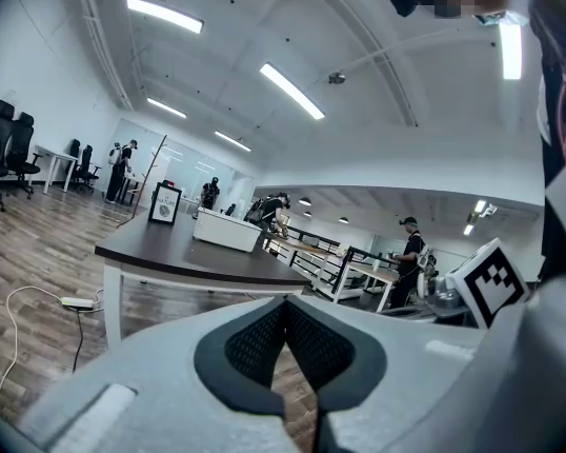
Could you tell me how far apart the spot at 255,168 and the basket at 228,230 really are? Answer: 5.47 m
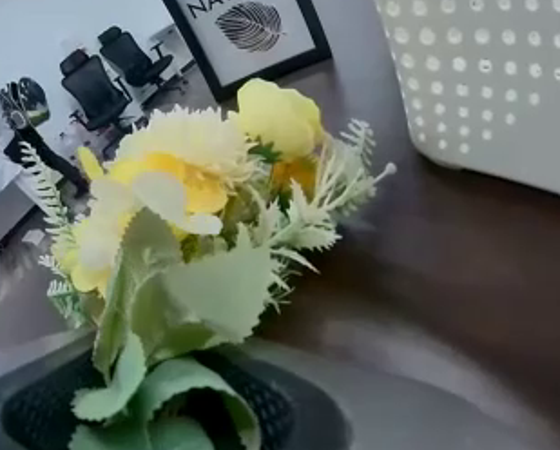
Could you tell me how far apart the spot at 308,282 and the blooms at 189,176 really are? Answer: 0.08 m
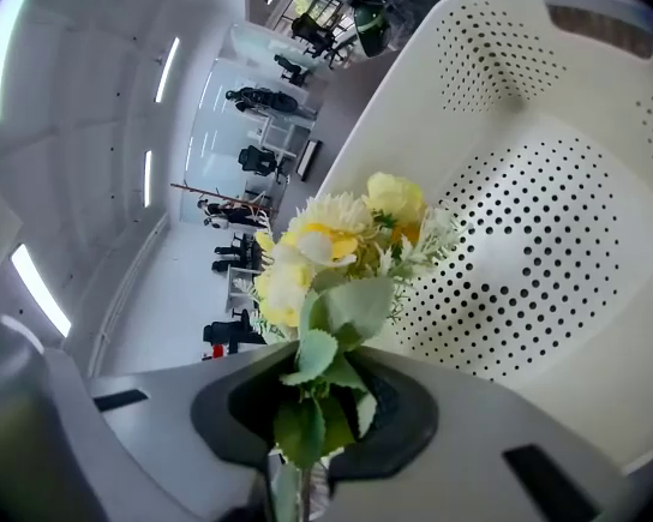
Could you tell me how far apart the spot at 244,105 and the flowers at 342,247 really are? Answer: 3.47 m
